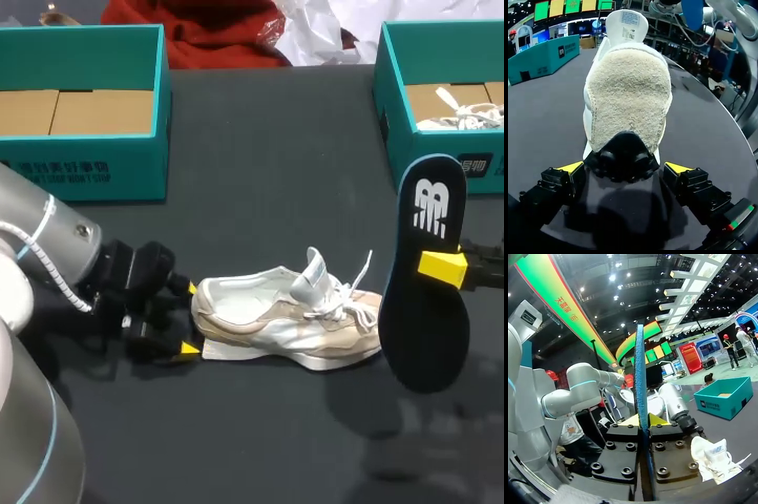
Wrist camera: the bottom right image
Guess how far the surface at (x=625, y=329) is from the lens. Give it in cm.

~728.2 centimeters

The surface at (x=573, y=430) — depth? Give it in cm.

~111.2 centimeters

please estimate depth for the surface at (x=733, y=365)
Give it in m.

~3.204 meters

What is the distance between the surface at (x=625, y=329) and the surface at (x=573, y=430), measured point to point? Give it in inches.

~291.7 inches

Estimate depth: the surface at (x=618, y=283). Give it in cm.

~397.5 centimeters

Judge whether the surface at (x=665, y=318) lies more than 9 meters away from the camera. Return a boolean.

false

